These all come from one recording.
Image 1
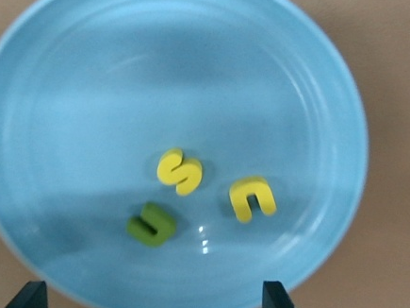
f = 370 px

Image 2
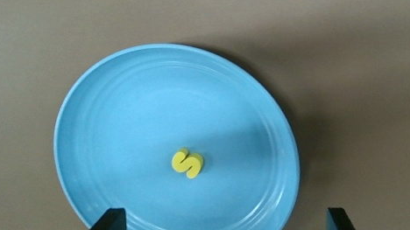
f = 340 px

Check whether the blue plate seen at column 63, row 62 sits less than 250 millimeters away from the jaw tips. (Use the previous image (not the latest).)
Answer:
Yep.
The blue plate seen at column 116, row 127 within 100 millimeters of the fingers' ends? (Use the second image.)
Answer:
Nope.
